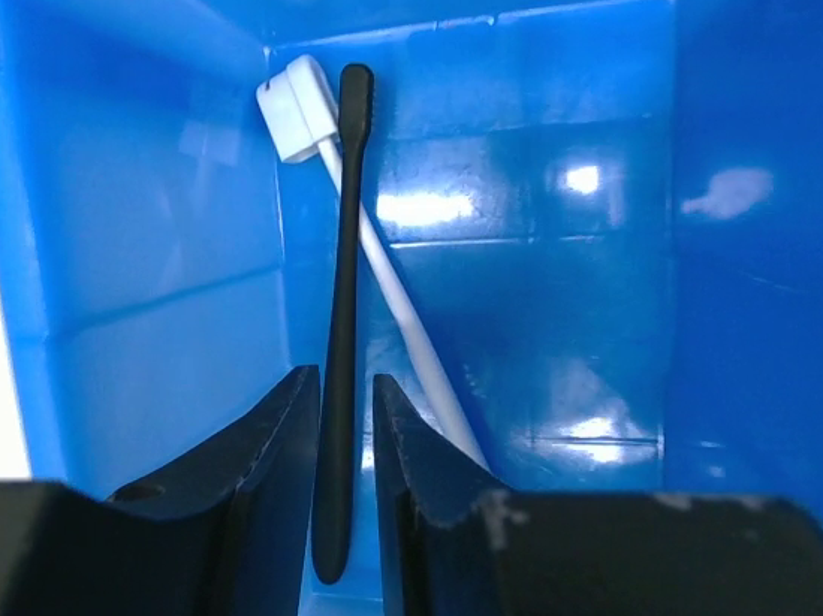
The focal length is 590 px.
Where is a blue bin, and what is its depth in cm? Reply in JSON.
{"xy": [603, 190], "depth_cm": 17.7}
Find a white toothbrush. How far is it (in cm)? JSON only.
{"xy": [298, 106], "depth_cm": 18.1}
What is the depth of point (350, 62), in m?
0.189
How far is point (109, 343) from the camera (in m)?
0.122
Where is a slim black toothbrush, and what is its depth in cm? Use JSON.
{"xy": [331, 527], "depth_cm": 21.6}
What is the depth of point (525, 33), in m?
0.174
